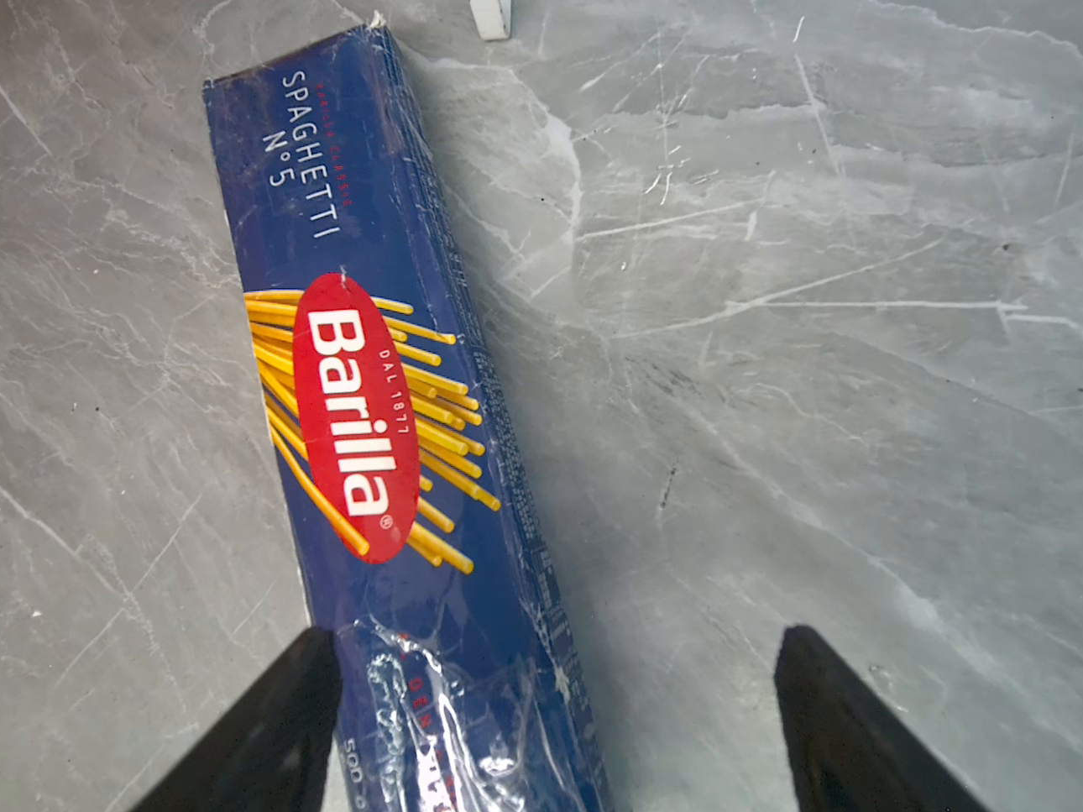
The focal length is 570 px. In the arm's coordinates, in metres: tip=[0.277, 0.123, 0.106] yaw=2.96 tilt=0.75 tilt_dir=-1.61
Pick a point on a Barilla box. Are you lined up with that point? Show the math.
Barilla box: at (470, 756)
Spot straight below the gripper: (597, 580)
Error right in the image ~ -0.030 m
Error up in the image ~ -0.033 m
Image right, in the arm's axes = (cos(yaw), sin(yaw)) = (cos(2.96), sin(2.96)) = (-0.984, 0.181)
Image up, in the arm's axes = (-sin(yaw), cos(yaw)) = (-0.181, -0.984)
Move = error right * image right + error up * image up = -0.030 * (-0.984, 0.181) + (-0.033) * (-0.181, -0.984) = (0.035, 0.027) m
Target = tip + move = (0.277, 0.123) + (0.035, 0.027) = (0.312, 0.150) m
Length of the move = sqrt(0.035**2 + 0.027**2) = 0.044 m
Lined up (within 0.02 m)? 0.044 >= 0.02, so no
